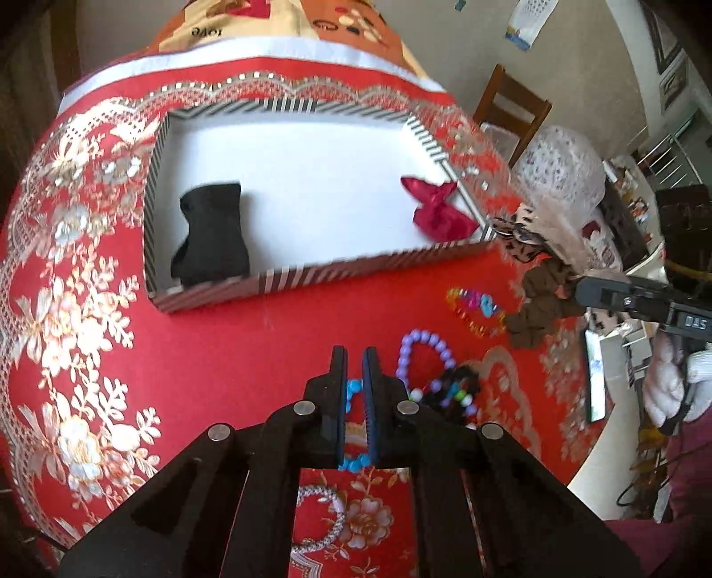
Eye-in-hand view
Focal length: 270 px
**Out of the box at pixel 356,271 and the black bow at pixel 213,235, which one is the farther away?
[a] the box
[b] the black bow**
a

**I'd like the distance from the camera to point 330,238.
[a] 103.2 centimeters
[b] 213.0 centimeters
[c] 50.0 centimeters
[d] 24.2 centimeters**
d

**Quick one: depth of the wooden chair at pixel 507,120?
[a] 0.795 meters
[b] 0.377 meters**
a

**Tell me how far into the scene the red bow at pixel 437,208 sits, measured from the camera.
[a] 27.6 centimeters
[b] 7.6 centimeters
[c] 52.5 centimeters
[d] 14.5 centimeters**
a

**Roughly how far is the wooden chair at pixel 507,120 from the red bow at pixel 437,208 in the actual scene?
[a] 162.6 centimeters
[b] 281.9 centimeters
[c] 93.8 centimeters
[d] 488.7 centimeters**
c

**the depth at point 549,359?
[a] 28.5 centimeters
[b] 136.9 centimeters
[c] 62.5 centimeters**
a

